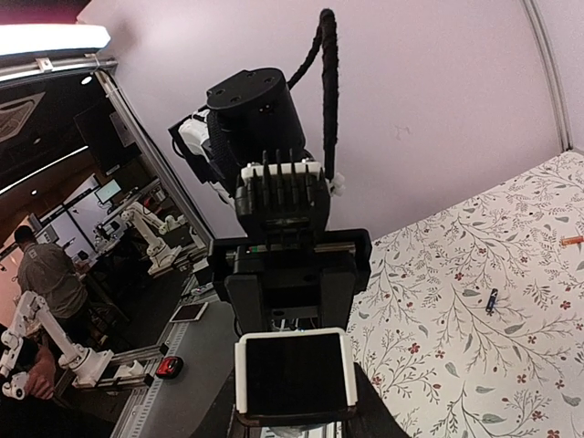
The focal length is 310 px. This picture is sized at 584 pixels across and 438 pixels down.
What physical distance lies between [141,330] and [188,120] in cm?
284.1

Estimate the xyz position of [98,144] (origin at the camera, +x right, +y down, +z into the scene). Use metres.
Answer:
(-0.558, -0.208, 0.754)

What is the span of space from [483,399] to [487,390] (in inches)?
0.55

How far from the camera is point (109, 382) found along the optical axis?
0.715m

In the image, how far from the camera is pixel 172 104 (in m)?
0.689

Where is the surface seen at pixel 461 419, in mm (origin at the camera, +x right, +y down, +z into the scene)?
(210, 253, 295)

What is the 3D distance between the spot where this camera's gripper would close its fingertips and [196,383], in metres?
0.637

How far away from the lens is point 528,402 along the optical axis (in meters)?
0.256

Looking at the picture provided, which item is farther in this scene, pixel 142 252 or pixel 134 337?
pixel 142 252

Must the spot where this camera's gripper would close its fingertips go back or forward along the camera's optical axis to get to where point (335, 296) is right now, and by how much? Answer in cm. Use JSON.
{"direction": "forward", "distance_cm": 7.3}

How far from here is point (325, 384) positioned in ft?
0.232

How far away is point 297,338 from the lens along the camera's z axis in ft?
0.257

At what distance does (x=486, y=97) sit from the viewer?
0.613 metres

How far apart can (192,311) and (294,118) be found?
0.831 m

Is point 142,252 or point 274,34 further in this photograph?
point 142,252

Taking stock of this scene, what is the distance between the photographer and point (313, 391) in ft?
0.228

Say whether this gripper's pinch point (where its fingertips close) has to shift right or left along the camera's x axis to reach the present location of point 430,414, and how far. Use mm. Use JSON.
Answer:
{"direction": "right", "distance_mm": 178}

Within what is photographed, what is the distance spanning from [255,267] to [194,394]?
0.565 metres

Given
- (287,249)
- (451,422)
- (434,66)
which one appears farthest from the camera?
(434,66)

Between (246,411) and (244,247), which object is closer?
(246,411)

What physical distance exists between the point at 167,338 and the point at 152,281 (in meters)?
3.235

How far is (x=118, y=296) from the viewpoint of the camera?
10.973 ft

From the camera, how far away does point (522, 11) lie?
0.498 metres

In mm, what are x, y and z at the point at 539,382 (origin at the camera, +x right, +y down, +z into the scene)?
(308, 207, 266)

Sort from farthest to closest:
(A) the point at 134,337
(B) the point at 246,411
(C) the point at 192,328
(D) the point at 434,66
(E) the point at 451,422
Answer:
1. (A) the point at 134,337
2. (C) the point at 192,328
3. (D) the point at 434,66
4. (E) the point at 451,422
5. (B) the point at 246,411

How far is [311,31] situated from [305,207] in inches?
24.39

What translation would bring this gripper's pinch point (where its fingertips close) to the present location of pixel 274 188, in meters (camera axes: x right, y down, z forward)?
(-0.009, -0.064, 0.026)
